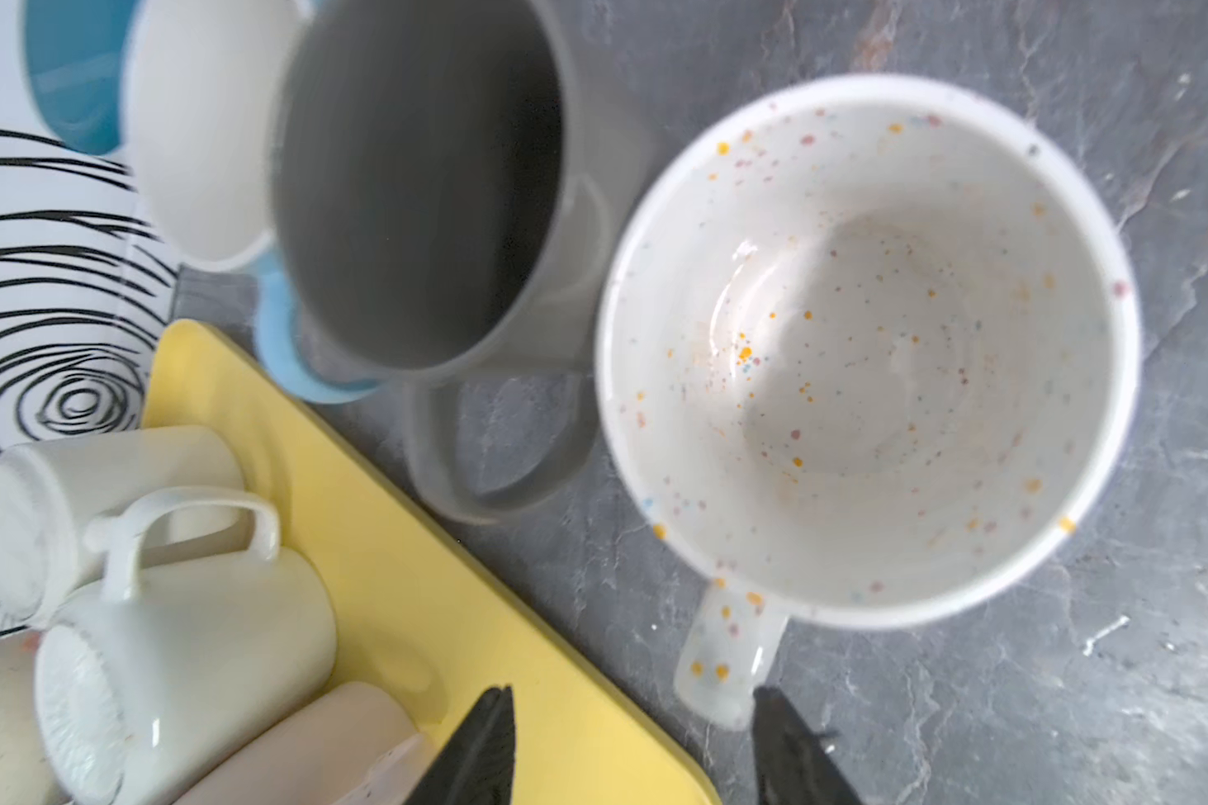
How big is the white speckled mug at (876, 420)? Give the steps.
True span ~ 8.9 cm
Endpoints: (720, 122), (973, 604)
Apparent span = sqrt((973 - 720)**2 + (604 - 122)**2) = 544 px
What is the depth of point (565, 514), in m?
0.23
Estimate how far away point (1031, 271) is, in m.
0.10
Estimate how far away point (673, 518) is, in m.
0.11
